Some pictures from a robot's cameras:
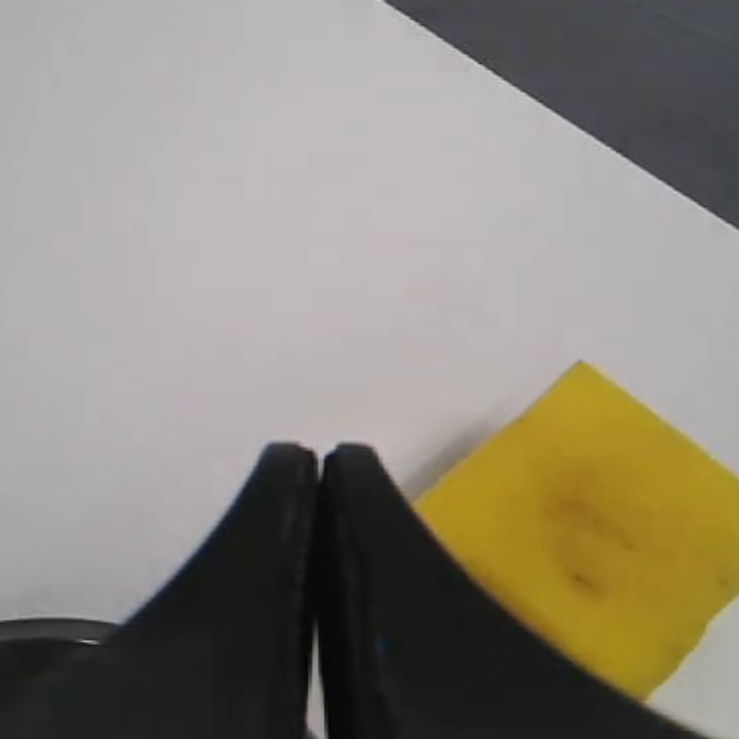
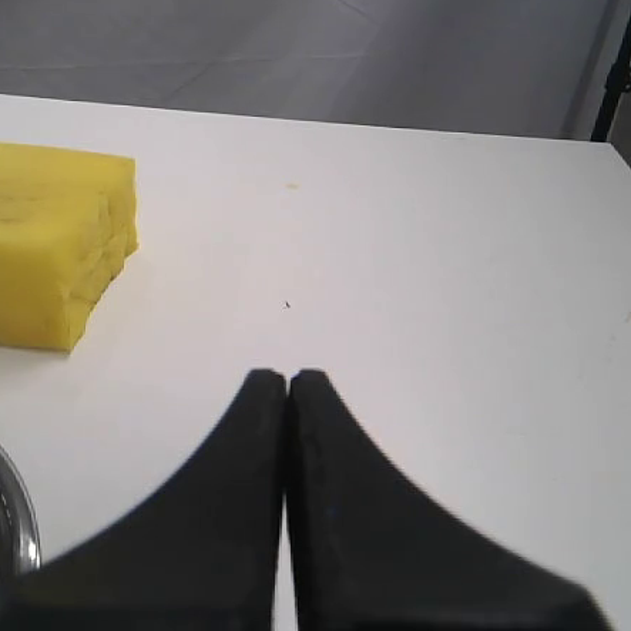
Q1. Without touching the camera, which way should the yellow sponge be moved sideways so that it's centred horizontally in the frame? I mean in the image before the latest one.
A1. left

